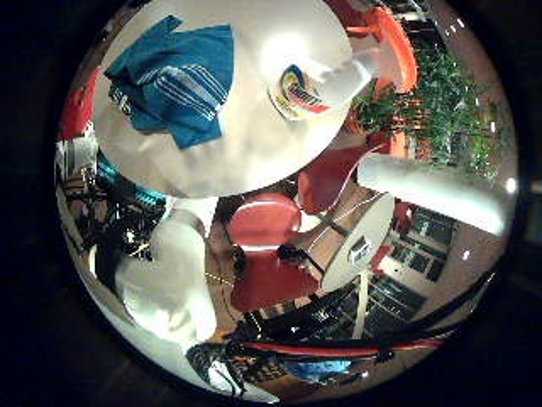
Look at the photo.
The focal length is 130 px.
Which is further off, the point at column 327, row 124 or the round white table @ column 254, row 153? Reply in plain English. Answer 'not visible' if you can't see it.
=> Of the two, the point at column 327, row 124 and the round white table @ column 254, row 153, the farther is the point at column 327, row 124.
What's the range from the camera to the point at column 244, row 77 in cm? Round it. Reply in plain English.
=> From the viewpoint of this photo, the point at column 244, row 77 is 25 cm away.
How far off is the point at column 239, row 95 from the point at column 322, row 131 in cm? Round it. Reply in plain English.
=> distance from the point at column 322, row 131 to the point at column 239, row 95 is roughly 25 cm
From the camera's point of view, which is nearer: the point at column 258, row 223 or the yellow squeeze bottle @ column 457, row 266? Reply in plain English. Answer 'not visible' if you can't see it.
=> not visible
